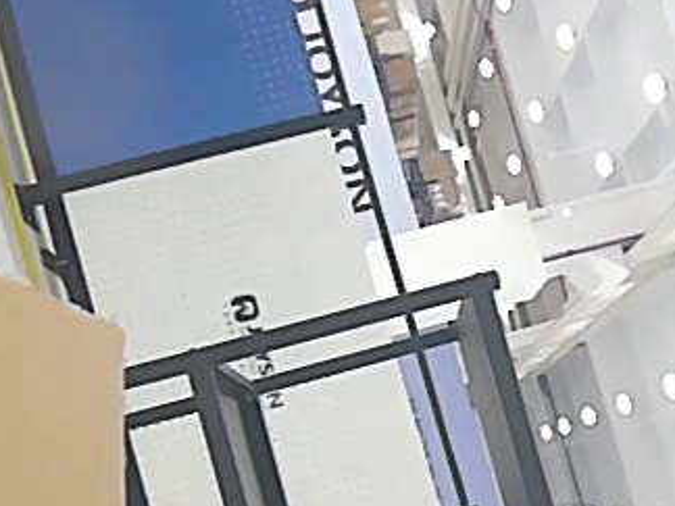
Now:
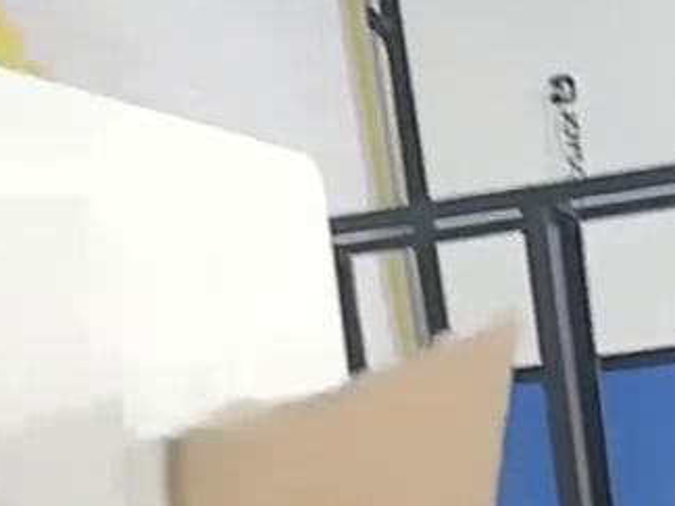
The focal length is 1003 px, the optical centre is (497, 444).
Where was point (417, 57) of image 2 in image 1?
[97, 288]
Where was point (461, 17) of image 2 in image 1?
[137, 250]
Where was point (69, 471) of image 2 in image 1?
out of view
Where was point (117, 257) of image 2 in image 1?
out of view
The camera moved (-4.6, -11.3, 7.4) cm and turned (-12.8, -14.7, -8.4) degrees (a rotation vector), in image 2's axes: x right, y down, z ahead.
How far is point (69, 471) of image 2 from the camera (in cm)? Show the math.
In image 1: out of view, so can't triangulate
Depth by eye ≈ 41.6 cm
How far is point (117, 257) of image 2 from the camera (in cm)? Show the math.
In image 1: out of view, so can't triangulate
Depth by eye ≈ 47.1 cm
